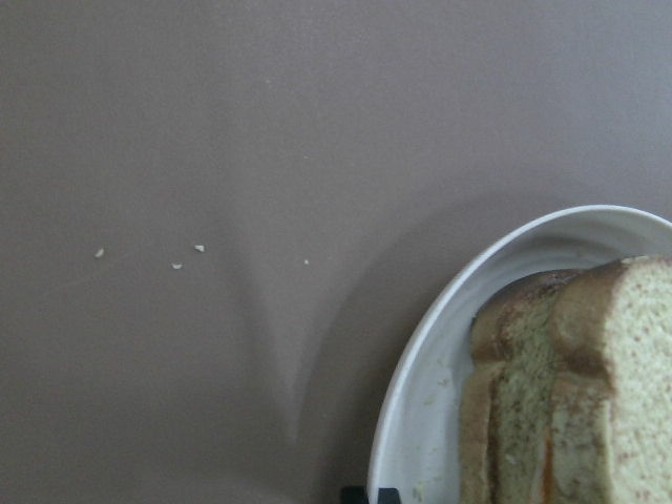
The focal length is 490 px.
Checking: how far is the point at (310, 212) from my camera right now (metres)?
Maybe 0.169 m.
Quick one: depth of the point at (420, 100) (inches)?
Around 7.4 in.
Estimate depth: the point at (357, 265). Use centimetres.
The point at (357, 265) sits about 17.4 cm away.
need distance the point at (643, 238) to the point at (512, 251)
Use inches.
2.3 in or so.
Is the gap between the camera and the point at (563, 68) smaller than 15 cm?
no
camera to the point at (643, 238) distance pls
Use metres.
I'd estimate 0.197 m.
